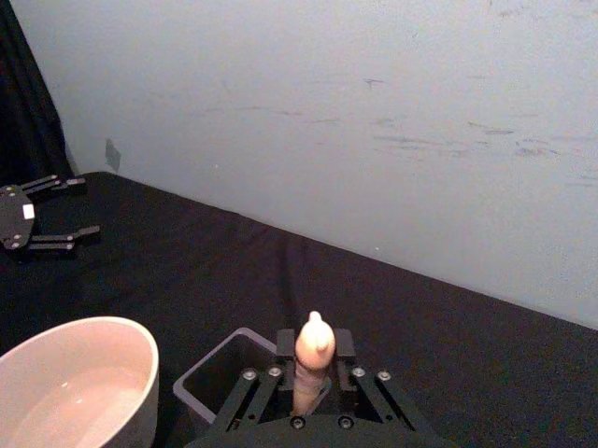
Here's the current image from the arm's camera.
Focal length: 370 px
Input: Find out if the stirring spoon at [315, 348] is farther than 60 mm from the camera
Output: Yes
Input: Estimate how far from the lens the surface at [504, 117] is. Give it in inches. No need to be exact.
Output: 13
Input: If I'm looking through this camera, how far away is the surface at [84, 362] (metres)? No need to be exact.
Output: 0.31
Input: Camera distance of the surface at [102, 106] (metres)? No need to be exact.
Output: 0.73
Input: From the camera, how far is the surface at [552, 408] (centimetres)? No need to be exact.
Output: 29
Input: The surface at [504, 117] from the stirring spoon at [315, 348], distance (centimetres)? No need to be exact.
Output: 30
